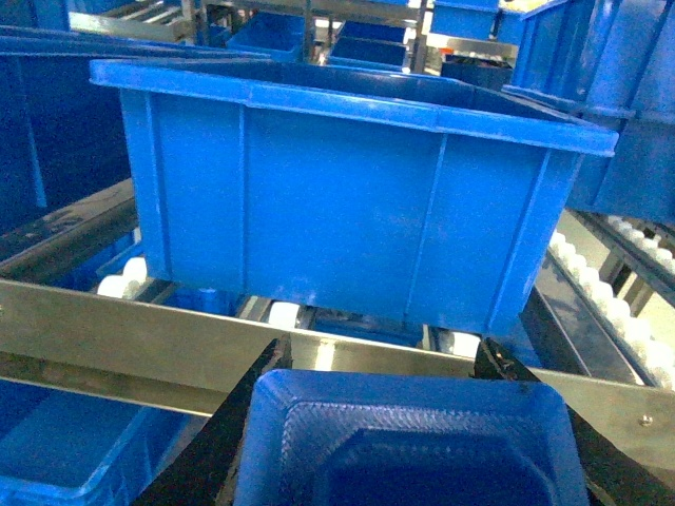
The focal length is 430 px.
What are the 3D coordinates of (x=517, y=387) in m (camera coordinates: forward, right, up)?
(0.068, 0.027, -0.020)

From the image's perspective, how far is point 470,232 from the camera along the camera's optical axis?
0.299m

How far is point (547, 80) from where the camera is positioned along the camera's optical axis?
79.2 cm

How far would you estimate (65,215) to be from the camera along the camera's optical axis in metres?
0.416

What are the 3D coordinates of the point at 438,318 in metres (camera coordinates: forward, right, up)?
(0.327, 0.069, -0.042)

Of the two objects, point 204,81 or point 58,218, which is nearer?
point 204,81

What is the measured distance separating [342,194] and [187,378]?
17.2cm

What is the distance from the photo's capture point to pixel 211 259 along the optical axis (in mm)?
330

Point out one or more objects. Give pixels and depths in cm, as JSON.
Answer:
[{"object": "bottom shelf", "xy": [104, 336], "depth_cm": 29.7}, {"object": "large blue bin", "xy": [359, 199], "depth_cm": 29.8}]

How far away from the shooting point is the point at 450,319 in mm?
327

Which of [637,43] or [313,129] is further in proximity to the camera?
[637,43]

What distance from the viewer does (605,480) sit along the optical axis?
58mm

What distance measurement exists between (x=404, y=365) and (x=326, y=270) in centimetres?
9.2

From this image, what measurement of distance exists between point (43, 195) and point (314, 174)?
31.8 cm

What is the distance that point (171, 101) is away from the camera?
0.275 m

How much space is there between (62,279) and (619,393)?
0.433 meters

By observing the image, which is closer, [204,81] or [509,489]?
[509,489]

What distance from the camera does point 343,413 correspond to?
61 mm
